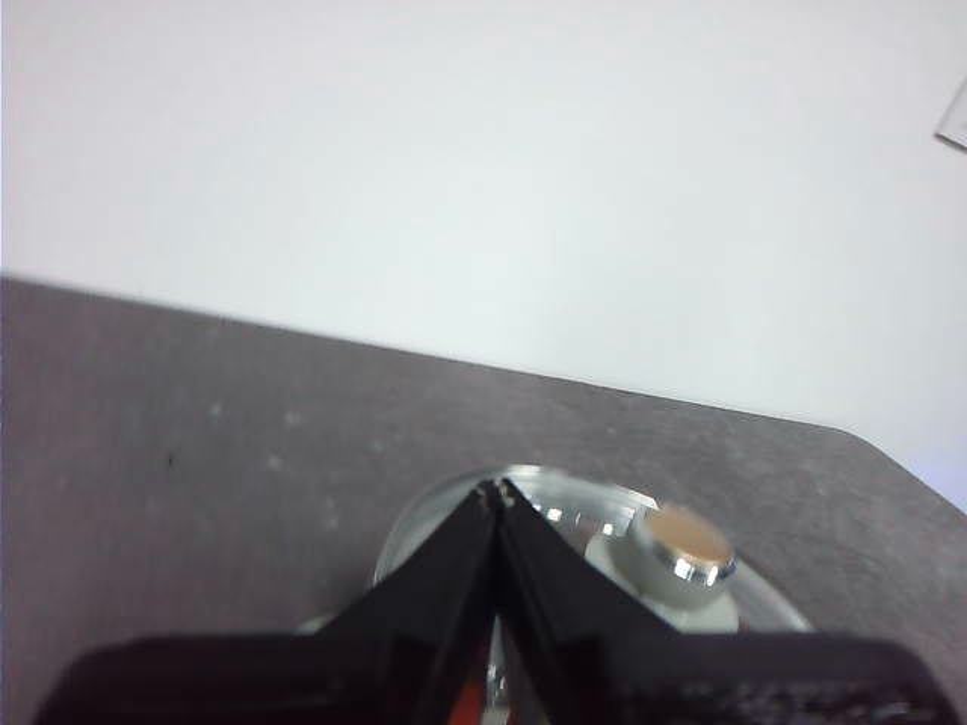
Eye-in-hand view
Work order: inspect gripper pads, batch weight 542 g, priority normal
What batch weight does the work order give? The work order gives a batch weight of 542 g.
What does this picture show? A dark gripper reaches over a shiny, round-rimmed container holding a few items, on a dark grey surface in front of a plain white wall.
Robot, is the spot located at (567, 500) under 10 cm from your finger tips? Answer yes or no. No
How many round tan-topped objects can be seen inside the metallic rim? There is one round tan-topped object.
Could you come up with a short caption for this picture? Gripper above a shiny-rimmed container
